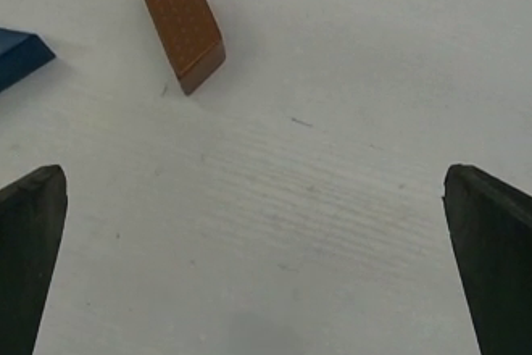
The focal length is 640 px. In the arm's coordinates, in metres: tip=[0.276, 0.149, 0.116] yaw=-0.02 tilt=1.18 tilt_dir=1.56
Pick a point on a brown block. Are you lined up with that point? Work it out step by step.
Brown block: pixel (181, 15)
Going straight down, the gripper lands at: (264, 220)
Error right in the image ~ -0.035 m
Error up in the image ~ 0.080 m
Image right, in the arm's axes = (cos(yaw), sin(yaw)) = (cos(-0.02), sin(-0.02)) = (1.000, -0.020)
Image up, in the arm's axes = (-sin(yaw), cos(yaw)) = (0.020, 1.000)
Move = error right * image right + error up * image up = -0.035 * (1.000, -0.020) + 0.080 * (0.020, 1.000) = (-0.033, 0.081) m
Goal = tip + move = (0.276, 0.149) + (-0.033, 0.081) = (0.243, 0.230) m
Length of the move = sqrt((-0.033)**2 + 0.081**2) = 0.087 m
Lined up (within 0.02 m)? 0.087 >= 0.02, so no
